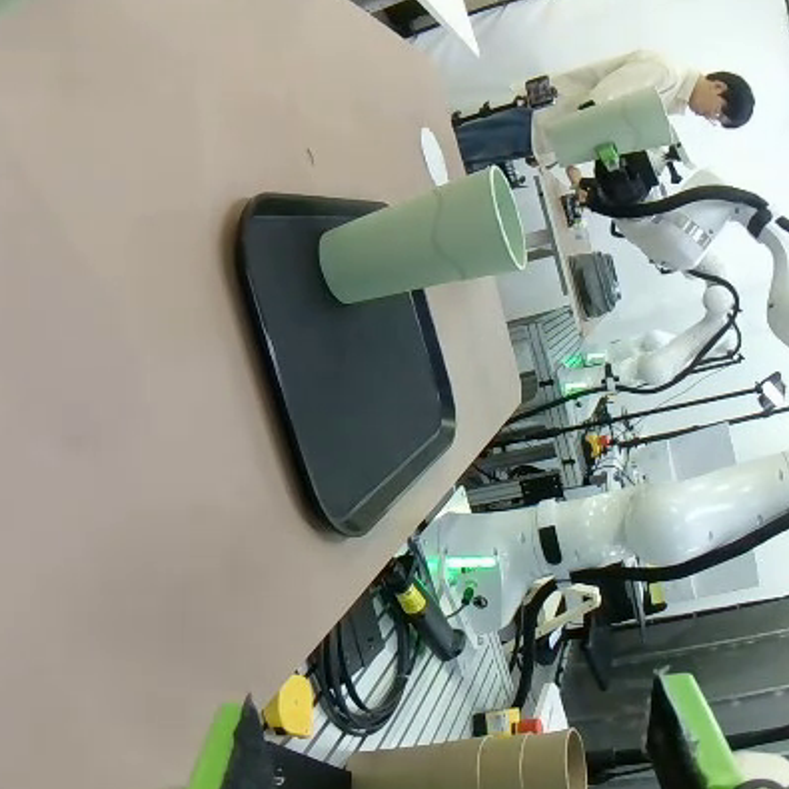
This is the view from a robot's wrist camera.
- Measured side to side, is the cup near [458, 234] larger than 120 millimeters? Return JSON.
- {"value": false}
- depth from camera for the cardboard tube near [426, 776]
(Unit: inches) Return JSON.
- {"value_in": 26.2}
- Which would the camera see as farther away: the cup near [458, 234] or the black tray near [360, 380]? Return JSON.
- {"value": "black tray"}
